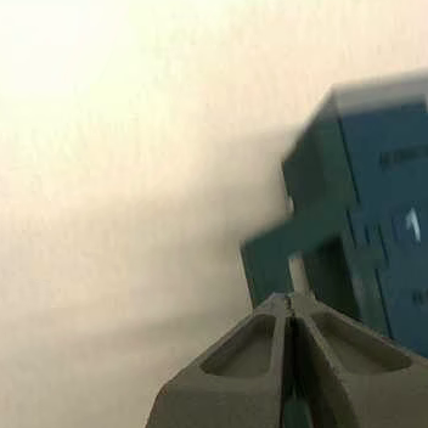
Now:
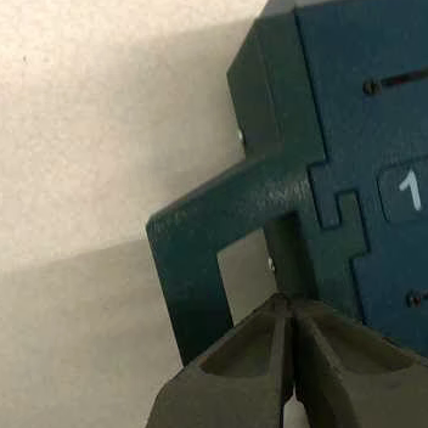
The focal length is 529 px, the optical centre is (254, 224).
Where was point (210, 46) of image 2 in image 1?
[269, 145]
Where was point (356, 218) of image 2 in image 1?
[378, 241]
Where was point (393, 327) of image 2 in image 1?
[406, 317]
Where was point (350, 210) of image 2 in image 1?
[375, 237]
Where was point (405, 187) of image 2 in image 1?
[409, 222]
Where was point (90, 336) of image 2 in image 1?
[172, 355]
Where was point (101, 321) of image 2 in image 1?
[181, 343]
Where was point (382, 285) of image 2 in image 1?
[397, 286]
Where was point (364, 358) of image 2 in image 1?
on the gripper
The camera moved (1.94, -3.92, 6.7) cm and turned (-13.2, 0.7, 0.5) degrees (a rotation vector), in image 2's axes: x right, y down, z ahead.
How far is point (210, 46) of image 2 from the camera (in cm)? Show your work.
In image 1: (269, 145)
Lens distortion: small
Without the rotation = (269, 145) rotated by (13.2, -0.7, -0.5) degrees = (262, 13)
Parallax in x = 262 − 210 = 52 px
Pixels from centre = 262 − 254 = 8 px
Depth = (focal length × move right − pixels from centre × move ahead) / parallax = (529 × 1.94 − 8 × 6.7) / 52 = (1026.26 − 53.6) / 52 = 972.66 / 52 = 18.7 cm
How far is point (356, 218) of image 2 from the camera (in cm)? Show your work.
In image 1: (378, 241)
Lens distortion: small
Without the rotation = (378, 241) rotated by (13.2, -0.7, -0.5) degrees = (373, 117)
Parallax in y = 117 − 218 = -101 px
Pixels from centre = 117 − 224 = -107 px
Depth = (focal length × move down − pixels from centre × move ahead) / parallax = (529 × (-3.92) − (-107) × 6.7) / (-101) = (-2073.68 − (-716.9)) / (-101) = -1356.78 / (-101) = 13.4 cm
